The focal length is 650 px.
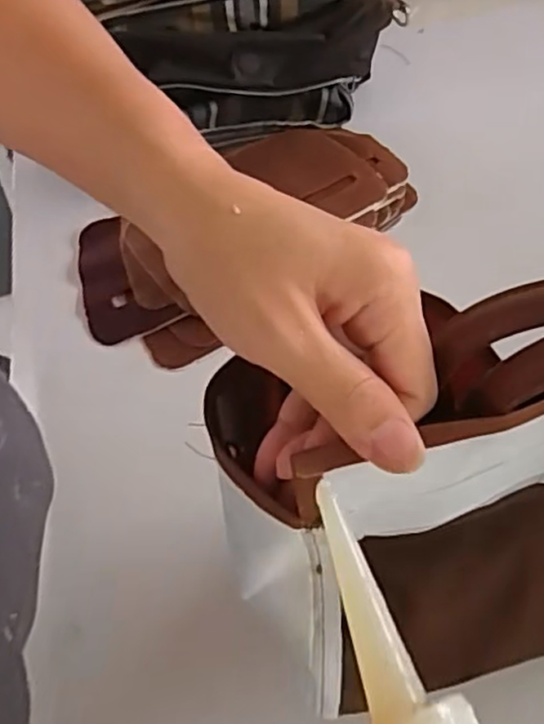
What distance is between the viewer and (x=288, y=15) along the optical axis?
0.493m

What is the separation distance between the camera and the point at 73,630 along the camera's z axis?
1.365ft

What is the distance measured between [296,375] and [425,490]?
67mm

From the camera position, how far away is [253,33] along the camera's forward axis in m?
0.493

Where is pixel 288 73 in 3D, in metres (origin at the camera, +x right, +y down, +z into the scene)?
(0.010, -0.242, 0.514)

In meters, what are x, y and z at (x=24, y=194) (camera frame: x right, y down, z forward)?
(-0.202, -0.145, 0.573)

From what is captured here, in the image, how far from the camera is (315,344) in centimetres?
20.2

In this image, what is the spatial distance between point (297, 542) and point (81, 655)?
15.0 cm

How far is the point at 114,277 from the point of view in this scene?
534 millimetres

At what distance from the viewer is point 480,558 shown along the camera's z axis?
12.47 inches

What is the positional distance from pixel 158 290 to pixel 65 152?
24.4 centimetres

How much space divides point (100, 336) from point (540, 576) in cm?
33.2

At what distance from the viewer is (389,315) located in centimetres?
20.4

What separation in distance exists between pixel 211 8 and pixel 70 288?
24.6 cm

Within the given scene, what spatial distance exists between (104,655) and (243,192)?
0.289m

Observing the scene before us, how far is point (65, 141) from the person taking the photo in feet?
0.870

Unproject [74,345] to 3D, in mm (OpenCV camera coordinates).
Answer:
(-135, -20, 511)

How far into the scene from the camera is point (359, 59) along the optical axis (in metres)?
0.519
